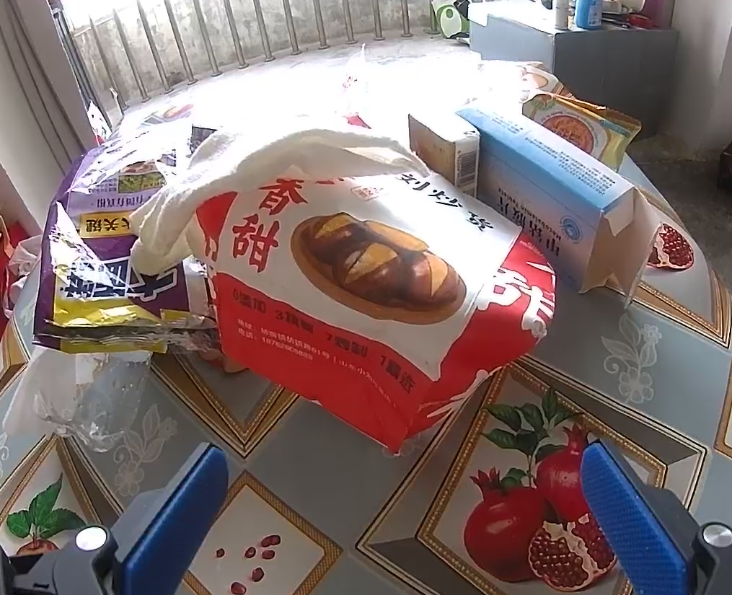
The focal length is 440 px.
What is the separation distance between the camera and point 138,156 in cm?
27.5

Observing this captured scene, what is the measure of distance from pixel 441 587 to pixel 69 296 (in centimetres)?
24.6

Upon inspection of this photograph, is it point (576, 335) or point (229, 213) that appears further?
point (576, 335)

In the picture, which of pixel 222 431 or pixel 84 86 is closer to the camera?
pixel 222 431

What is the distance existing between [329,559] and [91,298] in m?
0.188

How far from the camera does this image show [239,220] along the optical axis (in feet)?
0.689

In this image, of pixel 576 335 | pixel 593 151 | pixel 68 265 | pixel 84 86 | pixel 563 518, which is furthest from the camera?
pixel 84 86

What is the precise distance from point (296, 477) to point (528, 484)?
125mm

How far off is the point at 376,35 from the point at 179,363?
7.653 feet

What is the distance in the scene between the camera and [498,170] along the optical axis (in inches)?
11.11

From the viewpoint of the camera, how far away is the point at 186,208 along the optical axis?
8.09 inches

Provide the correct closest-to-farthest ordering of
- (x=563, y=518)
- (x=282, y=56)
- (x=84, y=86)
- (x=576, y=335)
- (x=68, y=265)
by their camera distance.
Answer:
(x=563, y=518) < (x=68, y=265) < (x=576, y=335) < (x=84, y=86) < (x=282, y=56)

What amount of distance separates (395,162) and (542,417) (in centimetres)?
15.9

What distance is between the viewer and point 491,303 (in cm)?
18.6

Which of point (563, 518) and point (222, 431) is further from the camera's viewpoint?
point (222, 431)

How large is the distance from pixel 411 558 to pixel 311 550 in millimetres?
52

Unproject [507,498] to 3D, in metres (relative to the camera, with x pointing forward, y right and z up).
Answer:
(0.200, 0.071, -0.102)

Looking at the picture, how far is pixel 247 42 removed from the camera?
80.79 inches

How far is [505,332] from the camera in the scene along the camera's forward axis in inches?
7.17

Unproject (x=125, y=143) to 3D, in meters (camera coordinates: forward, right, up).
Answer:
(0.292, -0.188, 0.120)

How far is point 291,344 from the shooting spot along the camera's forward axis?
21.5 centimetres

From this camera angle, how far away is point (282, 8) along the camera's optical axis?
76.01 inches

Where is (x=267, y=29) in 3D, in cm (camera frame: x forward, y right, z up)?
(201.4, -55.2, 142.3)
